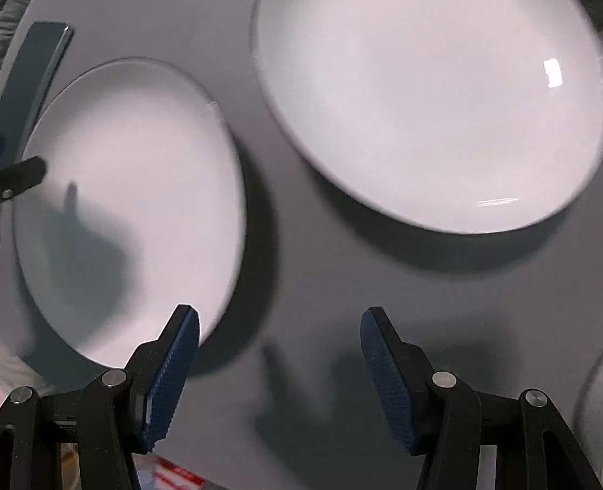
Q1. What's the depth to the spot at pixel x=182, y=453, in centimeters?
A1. I'd say 21.5 centimeters.

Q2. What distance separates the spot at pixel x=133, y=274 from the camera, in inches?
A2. Roughly 7.5 inches.

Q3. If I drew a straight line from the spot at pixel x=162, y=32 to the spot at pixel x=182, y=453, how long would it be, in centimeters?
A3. approx 31.0 centimeters

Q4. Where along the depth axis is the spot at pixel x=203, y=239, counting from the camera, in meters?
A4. Looks like 0.177 meters.

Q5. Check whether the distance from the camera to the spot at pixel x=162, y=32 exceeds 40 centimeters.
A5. No

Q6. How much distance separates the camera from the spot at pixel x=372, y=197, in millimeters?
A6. 147 millimeters or so.

